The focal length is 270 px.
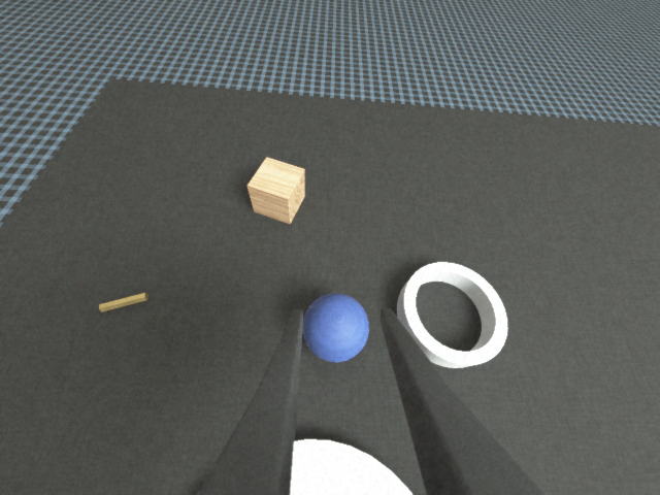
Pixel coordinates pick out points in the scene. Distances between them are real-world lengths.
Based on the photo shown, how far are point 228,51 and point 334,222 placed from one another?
1851 mm

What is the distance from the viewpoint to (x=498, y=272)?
306 mm

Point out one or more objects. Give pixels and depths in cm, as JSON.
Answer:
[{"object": "block", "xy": [277, 190], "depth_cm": 28.2}, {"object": "ball", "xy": [335, 327], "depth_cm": 20.7}]

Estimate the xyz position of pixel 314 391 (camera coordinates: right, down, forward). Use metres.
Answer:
(-0.014, 0.124, 0.234)

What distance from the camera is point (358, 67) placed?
1653 mm

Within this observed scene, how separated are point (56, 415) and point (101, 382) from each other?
0.111 feet

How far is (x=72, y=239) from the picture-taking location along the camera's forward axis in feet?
0.94

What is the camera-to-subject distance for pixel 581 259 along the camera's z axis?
323mm

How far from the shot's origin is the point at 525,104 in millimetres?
1589

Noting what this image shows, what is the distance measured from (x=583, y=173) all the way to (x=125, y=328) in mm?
605

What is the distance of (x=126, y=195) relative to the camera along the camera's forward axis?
0.32 metres

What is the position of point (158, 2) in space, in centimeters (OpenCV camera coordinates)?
(-118.2, -168.5, 187.3)

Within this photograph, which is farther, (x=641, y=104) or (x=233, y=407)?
(x=641, y=104)

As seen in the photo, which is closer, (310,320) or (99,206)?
(310,320)

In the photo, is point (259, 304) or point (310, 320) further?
point (259, 304)

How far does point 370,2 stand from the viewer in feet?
7.00

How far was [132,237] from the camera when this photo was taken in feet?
0.96

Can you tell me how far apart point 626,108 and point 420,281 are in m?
2.37
